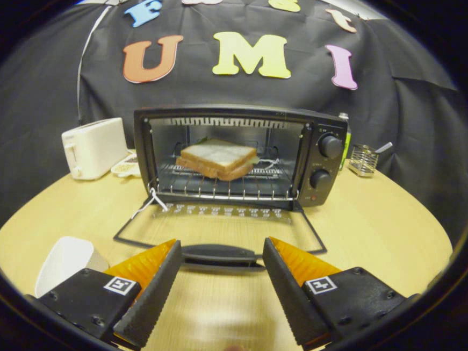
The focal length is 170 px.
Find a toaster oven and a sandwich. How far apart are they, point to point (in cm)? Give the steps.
Toaster oven: pixel (240, 155), depth ≈ 27.7 cm
Sandwich: pixel (217, 159), depth ≈ 26.8 cm
Gap in the image plane ≈ 3.8 cm
Depth gap = 27.7 - 26.8 = 0.9 cm
Total distance = √(gap in the image plane² + depth gap²) = √(3.8² + 0.9²) = 3.9 cm
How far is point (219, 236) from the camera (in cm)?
24.1
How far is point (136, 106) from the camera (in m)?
0.66
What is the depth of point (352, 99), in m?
0.60
